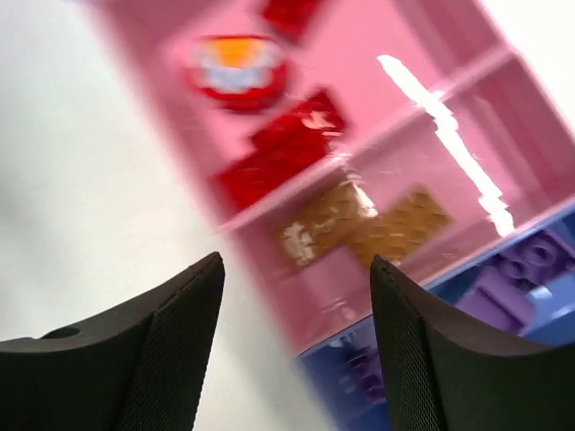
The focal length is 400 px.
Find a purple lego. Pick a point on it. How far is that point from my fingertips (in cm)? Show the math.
Where the fingertips would meet: pixel (295, 263), depth ≈ 14.9 cm
Purple lego: pixel (493, 301), depth ≈ 19.8 cm
Ahead = object depth - fingertip depth = 19.8 - 14.9 = 4.9 cm
Right of the fingertips ≈ 9.7 cm
Down from the fingertips ≈ 2.5 cm
Total distance = √(ahead² + right² + down²) = √(4.9² + 9.7² + 2.5²) = 11.2 cm
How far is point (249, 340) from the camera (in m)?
0.282
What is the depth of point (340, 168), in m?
0.210
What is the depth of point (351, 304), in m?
0.239
